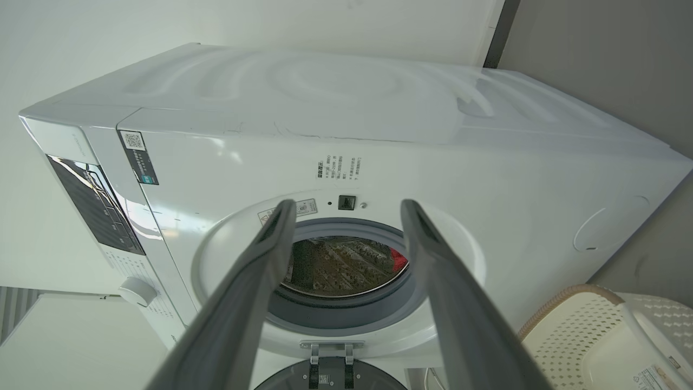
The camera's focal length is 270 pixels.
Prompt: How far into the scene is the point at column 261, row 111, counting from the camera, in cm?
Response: approximately 31.9 cm

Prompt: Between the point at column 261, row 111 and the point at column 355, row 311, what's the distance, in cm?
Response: approximately 47.7 cm

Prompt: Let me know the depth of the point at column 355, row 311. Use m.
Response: approximately 0.597 m

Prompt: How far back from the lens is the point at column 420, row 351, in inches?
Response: approximately 23.4 in

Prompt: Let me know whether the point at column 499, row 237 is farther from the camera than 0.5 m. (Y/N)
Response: N

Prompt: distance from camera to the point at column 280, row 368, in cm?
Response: approximately 61.9 cm

